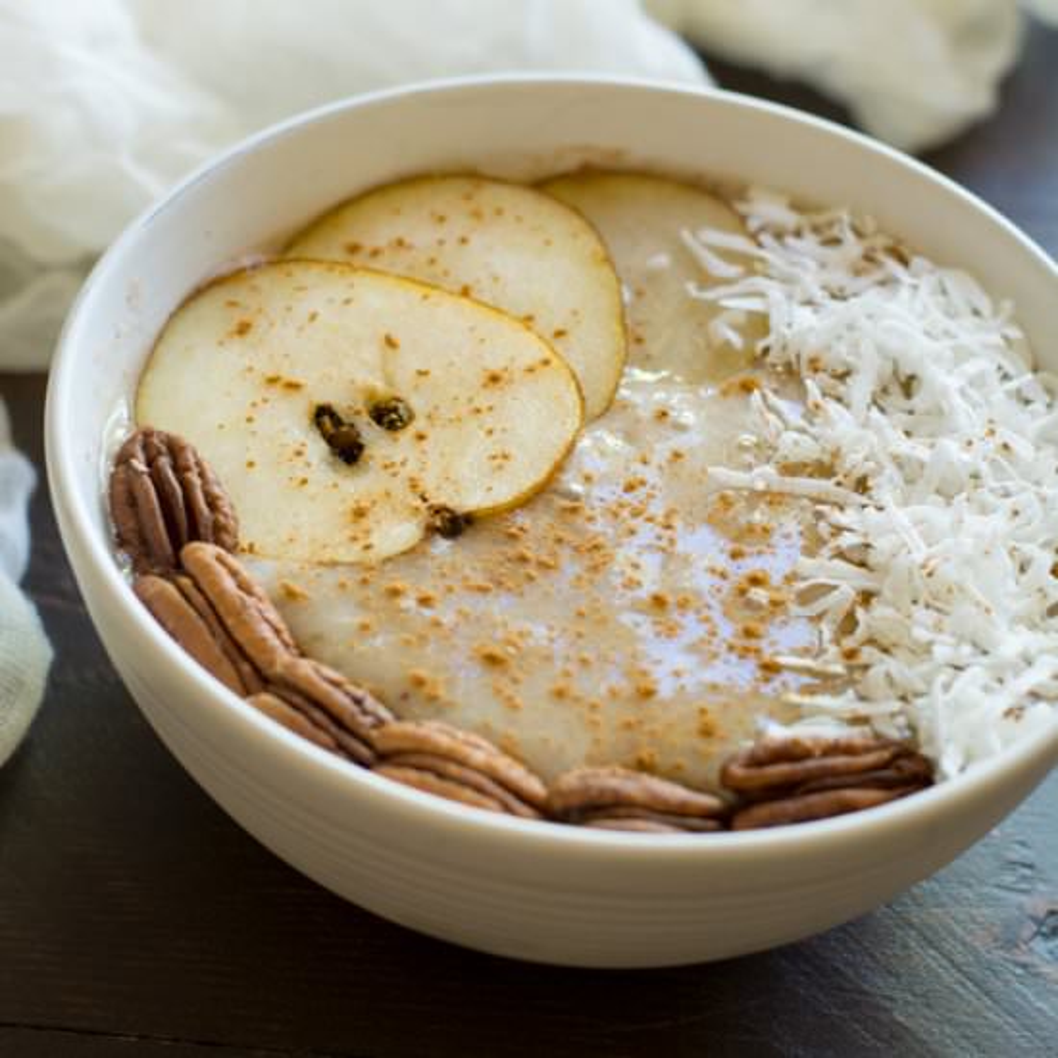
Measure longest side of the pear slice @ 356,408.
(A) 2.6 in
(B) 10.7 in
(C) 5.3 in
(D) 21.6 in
A
